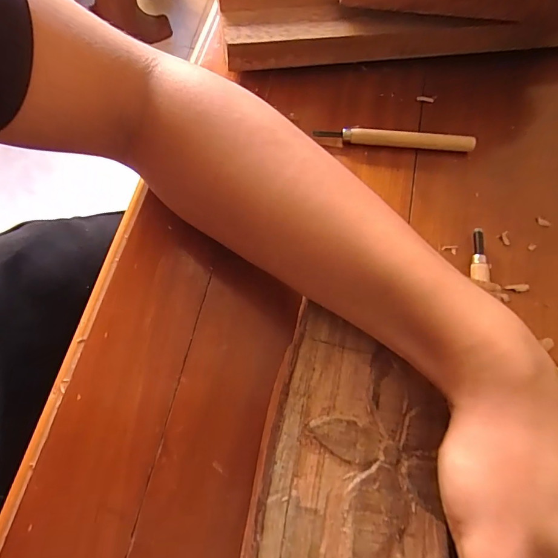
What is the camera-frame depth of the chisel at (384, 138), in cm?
29.4
